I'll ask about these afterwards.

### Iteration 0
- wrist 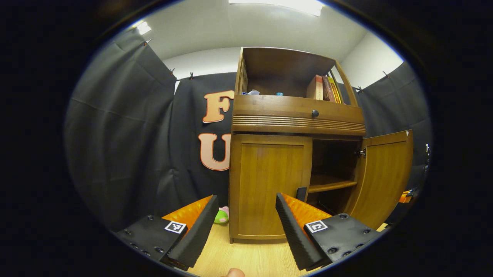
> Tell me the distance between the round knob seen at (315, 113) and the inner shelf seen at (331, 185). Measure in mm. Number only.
343
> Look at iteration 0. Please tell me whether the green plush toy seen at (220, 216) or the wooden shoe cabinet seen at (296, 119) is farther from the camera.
green plush toy
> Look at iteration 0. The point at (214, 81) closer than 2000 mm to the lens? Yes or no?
yes

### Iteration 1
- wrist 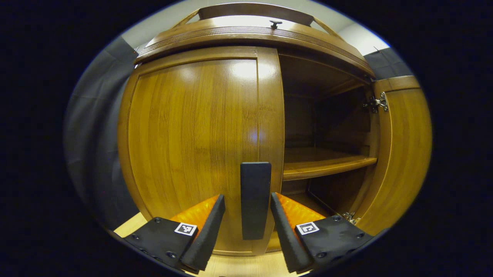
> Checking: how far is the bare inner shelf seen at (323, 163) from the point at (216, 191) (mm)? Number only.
203
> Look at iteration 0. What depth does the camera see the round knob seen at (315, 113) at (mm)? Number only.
374
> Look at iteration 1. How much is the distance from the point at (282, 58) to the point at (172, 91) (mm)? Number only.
184
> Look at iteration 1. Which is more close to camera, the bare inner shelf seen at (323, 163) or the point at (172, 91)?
point at (172, 91)
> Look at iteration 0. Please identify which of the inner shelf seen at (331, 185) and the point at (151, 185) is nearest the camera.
inner shelf seen at (331, 185)
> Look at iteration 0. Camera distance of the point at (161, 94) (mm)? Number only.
781
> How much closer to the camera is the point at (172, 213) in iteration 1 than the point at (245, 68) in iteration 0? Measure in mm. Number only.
512
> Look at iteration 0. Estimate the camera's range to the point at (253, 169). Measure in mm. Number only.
395
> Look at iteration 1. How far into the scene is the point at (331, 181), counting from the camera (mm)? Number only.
373
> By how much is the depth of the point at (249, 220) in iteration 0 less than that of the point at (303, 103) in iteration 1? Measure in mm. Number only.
91
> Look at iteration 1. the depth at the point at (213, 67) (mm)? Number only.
135
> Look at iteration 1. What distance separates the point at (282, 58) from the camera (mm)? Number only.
159
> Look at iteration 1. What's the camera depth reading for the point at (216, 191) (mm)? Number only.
153
